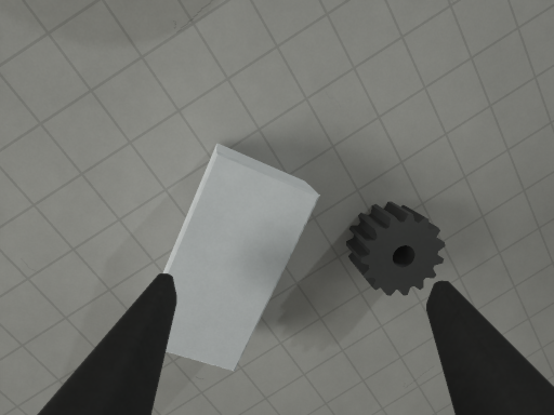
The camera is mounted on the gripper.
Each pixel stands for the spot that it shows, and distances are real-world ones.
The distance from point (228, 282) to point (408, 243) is 70 mm.
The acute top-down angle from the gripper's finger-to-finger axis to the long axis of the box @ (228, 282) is 67 deg.
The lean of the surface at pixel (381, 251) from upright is 90 deg.
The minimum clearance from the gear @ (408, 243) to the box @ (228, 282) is 27 mm.
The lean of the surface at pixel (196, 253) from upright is 90 deg.
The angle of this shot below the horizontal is 72 deg.
